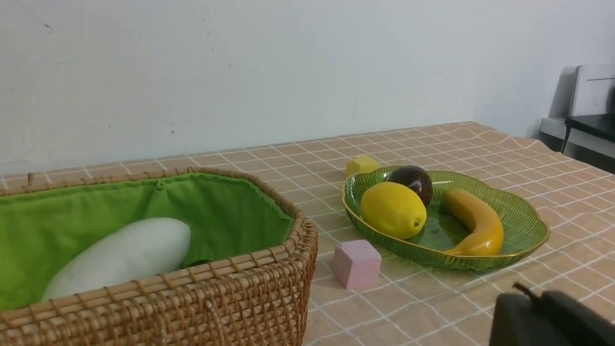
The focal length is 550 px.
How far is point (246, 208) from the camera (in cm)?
45.4
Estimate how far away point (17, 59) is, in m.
0.675
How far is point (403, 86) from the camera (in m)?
1.084
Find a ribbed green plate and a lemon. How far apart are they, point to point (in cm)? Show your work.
Ribbed green plate: at (528, 231), depth ≈ 64.4 cm
Lemon: at (393, 210), depth ≈ 62.0 cm
Difference in the image plane ≈ 16.3 cm
Depth difference = 64.4 - 62.0 = 2.4 cm
Straight-line distance = √(difference in the image plane² + depth difference²) = √(16.3² + 2.4²) = 16.5 cm
